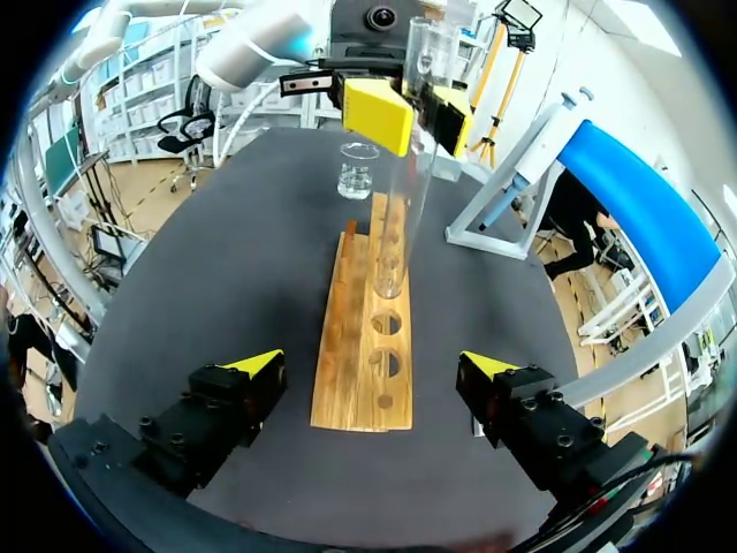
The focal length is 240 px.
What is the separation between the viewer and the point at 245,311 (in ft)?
0.788

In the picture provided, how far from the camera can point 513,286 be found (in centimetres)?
33.8

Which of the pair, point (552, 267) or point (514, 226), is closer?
point (514, 226)

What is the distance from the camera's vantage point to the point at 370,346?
15.5 centimetres

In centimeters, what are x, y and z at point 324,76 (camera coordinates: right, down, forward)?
(-3.2, -12.7, 12.1)

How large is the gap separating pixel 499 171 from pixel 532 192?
103.06 inches

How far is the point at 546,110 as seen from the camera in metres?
0.202

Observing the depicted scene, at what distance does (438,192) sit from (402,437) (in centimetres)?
44.2

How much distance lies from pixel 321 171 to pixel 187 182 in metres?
1.988

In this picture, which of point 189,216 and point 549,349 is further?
point 189,216

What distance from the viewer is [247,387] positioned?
0.067m

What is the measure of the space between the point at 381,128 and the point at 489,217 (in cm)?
23.4

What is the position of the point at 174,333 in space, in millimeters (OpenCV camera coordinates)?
(-224, 73, 199)

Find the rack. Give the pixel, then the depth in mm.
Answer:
(371, 347), 154 mm

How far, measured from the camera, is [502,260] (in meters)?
0.372

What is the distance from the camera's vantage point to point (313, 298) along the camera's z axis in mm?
268

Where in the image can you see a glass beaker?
(358, 169)

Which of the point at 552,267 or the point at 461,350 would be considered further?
the point at 552,267

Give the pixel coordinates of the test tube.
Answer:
(403,186)

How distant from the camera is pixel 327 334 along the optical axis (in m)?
0.230
